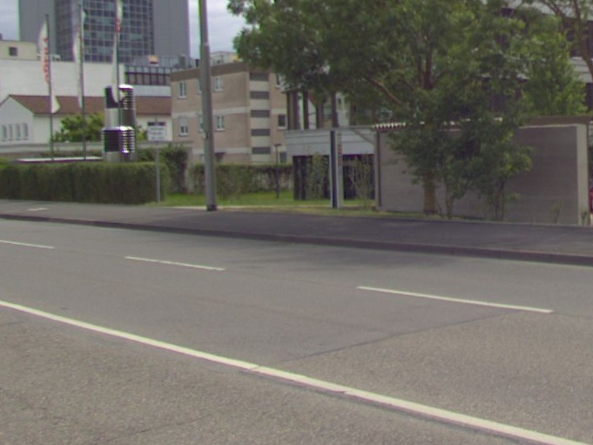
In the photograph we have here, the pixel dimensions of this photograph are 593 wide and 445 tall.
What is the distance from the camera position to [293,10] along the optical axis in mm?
22721

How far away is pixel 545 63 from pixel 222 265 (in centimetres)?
808

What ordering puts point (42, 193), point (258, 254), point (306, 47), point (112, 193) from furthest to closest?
point (42, 193) > point (112, 193) > point (306, 47) > point (258, 254)

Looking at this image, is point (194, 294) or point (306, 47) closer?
point (194, 294)

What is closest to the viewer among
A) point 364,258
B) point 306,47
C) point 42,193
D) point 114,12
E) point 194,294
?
point 194,294

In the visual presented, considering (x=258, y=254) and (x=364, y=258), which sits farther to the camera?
(x=258, y=254)

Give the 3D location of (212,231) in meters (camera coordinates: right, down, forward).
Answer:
(-1.77, 0.17, 20.30)

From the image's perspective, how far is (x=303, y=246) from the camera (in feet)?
55.9

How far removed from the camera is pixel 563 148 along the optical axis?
1963 centimetres

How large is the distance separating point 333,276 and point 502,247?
3.04 m

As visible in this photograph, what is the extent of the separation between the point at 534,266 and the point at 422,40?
10537 mm

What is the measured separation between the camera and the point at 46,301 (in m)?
10.9

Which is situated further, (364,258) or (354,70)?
(354,70)

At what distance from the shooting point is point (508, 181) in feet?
62.0

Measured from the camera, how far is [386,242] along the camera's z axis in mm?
15561

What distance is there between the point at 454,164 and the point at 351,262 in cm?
674

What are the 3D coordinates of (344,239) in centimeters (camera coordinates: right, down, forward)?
(93, 30, 1672)

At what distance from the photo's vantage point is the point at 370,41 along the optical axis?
18202mm

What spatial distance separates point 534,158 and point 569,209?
153 cm

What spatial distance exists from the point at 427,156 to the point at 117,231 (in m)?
8.26

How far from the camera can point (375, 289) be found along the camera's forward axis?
425 inches

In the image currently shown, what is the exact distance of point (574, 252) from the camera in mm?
12546

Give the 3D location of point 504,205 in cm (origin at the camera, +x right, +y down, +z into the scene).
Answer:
(465, -34, 1913)
